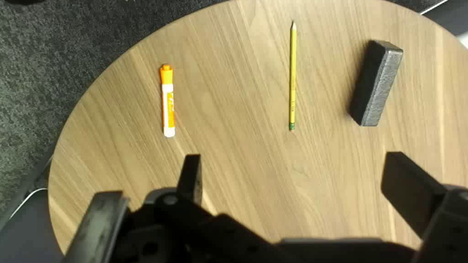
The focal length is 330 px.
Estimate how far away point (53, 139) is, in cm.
135.9
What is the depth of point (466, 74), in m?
0.581
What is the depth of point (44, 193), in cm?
100.6
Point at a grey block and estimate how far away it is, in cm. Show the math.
Location: (382, 58)
Edge pixels: (362, 125), (387, 42)
Apparent size = sqrt((387 - 362)^2 + (125 - 42)^2) = 87 px
Actual size: about 13.2 cm
Distance = focal length * actual size / apparent size = 330 * 13.2 / 87 = 50.1 cm
